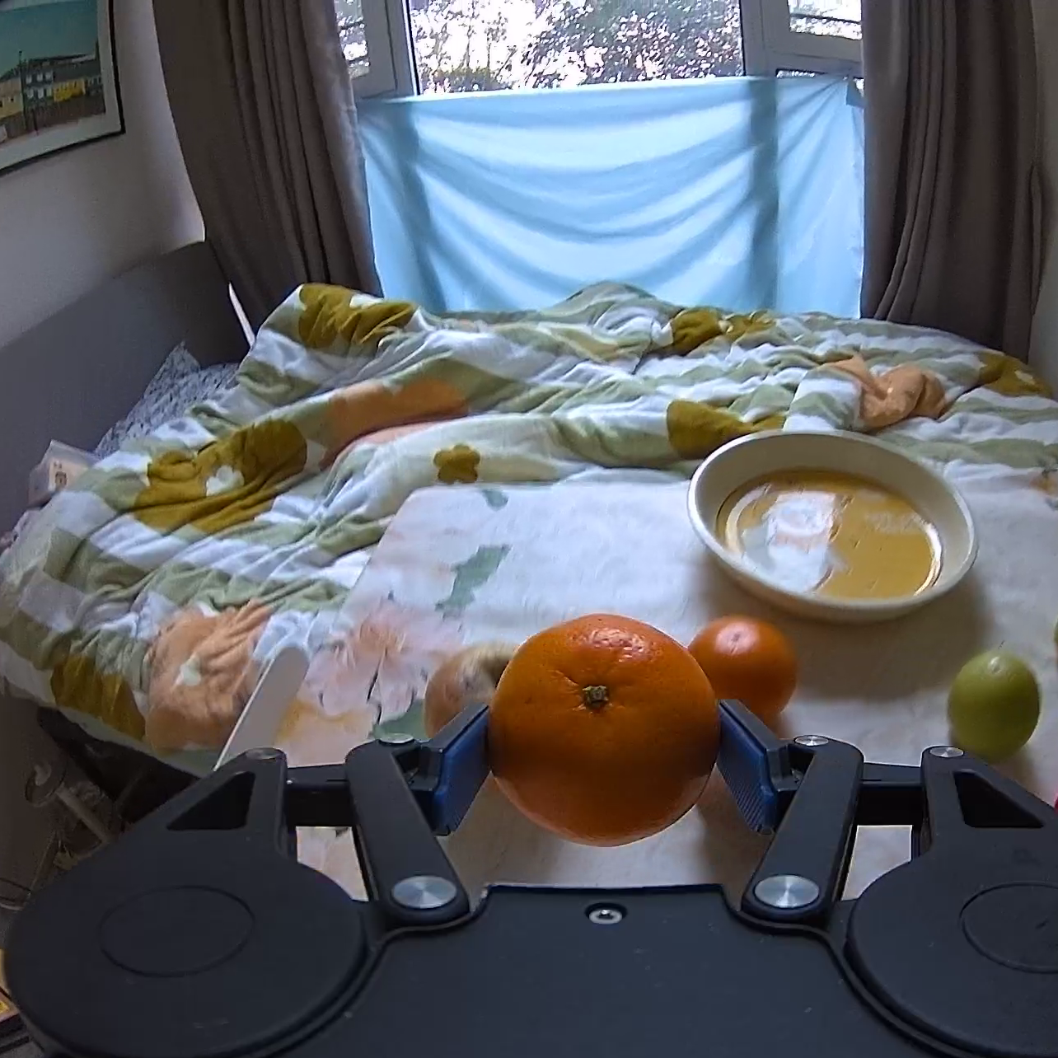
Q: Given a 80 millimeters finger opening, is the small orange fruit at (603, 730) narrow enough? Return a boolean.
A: True
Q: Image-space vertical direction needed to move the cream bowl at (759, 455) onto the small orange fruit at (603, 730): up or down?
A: Down
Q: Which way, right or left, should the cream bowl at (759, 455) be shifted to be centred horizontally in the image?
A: Left
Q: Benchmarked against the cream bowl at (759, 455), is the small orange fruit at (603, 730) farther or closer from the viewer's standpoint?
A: Closer
